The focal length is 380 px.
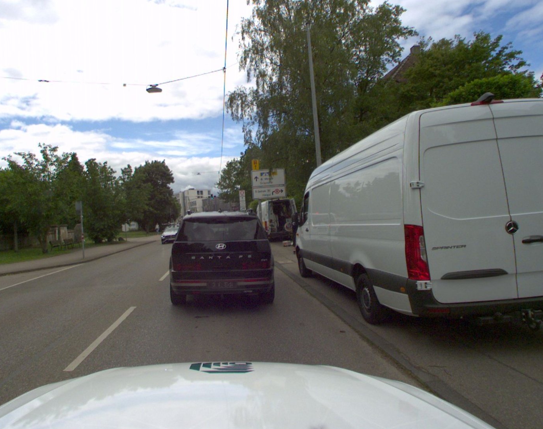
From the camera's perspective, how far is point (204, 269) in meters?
6.12

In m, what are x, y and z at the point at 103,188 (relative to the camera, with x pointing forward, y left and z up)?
(31.76, 14.86, 2.25)

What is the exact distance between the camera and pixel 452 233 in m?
4.24

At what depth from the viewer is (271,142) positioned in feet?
73.5

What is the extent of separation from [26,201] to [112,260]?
7184 millimetres

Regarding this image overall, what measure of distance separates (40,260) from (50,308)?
13169 mm

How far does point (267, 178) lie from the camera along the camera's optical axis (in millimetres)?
23202

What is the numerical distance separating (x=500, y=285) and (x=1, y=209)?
25.8 m

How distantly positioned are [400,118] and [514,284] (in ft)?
6.82

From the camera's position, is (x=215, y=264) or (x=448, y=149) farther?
(x=215, y=264)

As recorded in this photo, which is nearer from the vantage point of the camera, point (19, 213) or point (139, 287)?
point (139, 287)

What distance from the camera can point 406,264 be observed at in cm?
442

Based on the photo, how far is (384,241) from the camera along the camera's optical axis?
4.82 metres

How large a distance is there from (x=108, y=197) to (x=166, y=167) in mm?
30363

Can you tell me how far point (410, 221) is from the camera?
13.9ft

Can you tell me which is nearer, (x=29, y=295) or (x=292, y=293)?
(x=292, y=293)

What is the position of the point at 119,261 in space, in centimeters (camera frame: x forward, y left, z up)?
(1631, 687, -210)

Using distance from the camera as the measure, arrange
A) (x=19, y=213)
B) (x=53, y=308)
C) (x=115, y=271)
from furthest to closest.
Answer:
(x=19, y=213), (x=115, y=271), (x=53, y=308)

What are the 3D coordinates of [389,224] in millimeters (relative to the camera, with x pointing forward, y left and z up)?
(4676, -1329, -122)

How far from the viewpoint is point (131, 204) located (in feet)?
111

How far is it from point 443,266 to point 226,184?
197 ft

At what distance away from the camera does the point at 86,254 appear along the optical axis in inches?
828

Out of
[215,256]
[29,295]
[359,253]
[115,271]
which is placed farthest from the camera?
[115,271]
